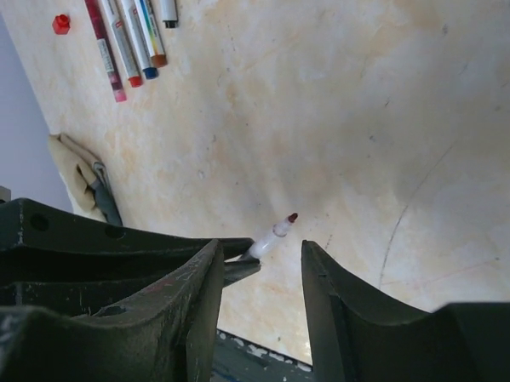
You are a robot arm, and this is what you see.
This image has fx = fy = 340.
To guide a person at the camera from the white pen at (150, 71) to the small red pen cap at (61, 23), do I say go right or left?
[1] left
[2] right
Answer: 1
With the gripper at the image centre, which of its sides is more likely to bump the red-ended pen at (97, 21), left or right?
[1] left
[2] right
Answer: 1
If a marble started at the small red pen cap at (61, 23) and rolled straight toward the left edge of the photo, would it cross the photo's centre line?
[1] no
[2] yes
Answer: 1
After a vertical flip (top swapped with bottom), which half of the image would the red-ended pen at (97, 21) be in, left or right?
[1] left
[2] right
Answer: 1
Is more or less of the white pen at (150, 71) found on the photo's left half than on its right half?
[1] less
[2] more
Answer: 2
